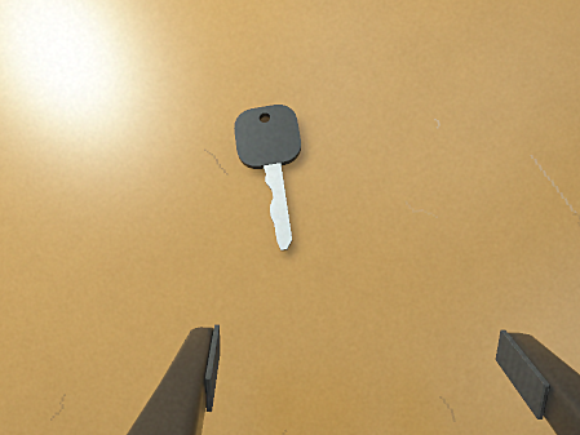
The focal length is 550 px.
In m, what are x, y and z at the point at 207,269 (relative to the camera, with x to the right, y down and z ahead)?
(-0.028, 0.017, 0.184)

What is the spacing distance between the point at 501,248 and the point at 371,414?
67 mm

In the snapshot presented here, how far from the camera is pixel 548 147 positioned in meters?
0.19

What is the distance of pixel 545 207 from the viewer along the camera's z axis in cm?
18.5

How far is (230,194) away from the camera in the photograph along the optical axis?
0.19 meters

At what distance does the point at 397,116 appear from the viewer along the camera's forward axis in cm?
19.8

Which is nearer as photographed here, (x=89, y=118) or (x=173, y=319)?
(x=173, y=319)

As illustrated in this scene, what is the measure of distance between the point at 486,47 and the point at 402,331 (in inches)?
4.21

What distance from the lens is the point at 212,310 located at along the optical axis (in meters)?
0.18

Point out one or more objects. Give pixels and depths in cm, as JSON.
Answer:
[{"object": "key", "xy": [270, 155], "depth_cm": 19.3}]

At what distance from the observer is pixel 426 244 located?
18.3 centimetres

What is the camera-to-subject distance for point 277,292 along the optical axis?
18.0 centimetres

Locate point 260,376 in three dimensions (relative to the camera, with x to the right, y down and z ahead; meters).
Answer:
(-0.009, 0.050, 0.172)

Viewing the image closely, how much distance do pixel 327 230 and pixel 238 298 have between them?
37 mm

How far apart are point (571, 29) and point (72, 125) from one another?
0.605 ft

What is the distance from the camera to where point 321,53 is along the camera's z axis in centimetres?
20.8
